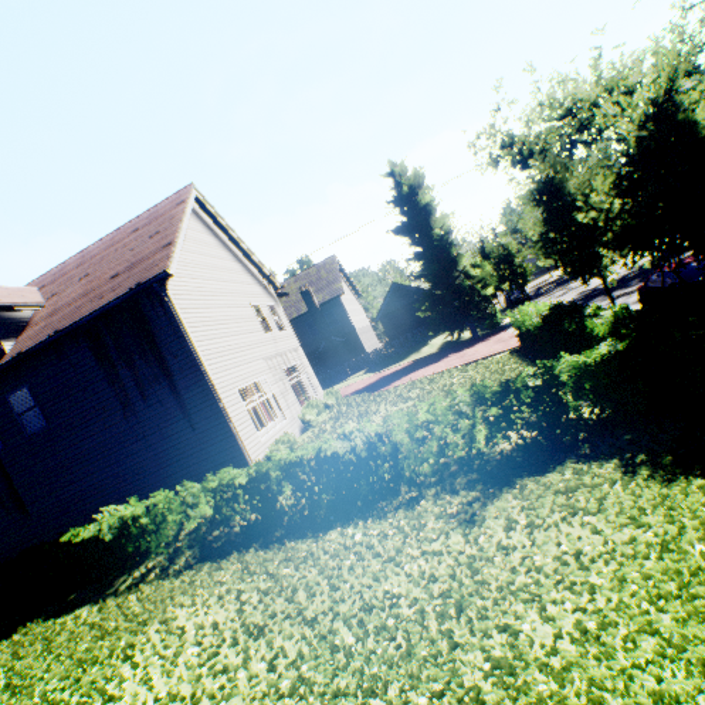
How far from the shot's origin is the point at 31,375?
15.4m

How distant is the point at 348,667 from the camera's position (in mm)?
4870

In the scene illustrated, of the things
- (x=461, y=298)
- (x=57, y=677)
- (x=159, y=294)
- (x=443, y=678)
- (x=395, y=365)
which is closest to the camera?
(x=443, y=678)

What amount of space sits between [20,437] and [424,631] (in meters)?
16.3

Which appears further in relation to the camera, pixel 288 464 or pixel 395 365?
pixel 395 365

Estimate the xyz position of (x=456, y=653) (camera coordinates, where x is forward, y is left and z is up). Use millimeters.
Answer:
(4655, -1078, -3128)

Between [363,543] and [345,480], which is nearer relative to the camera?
[363,543]

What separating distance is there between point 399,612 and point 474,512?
7.48 feet

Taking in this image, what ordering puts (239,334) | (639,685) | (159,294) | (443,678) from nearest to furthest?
(639,685) < (443,678) < (159,294) < (239,334)

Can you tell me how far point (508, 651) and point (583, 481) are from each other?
140 inches

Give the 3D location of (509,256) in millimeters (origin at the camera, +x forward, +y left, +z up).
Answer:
(35821, -12425, 7584)

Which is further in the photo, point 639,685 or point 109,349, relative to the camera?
point 109,349

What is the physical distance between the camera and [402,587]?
6080mm

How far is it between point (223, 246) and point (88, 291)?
20.3 feet

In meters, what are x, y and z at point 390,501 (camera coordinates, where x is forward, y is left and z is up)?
(9.02, -0.77, -2.98)

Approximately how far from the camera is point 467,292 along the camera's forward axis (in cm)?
3358

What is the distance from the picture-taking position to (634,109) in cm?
989

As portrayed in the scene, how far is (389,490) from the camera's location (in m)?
9.68

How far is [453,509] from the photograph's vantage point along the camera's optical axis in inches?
306

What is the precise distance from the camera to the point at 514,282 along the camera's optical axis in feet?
118

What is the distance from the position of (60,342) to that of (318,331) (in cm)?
2747

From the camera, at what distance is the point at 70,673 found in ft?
22.9

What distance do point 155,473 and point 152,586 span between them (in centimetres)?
603
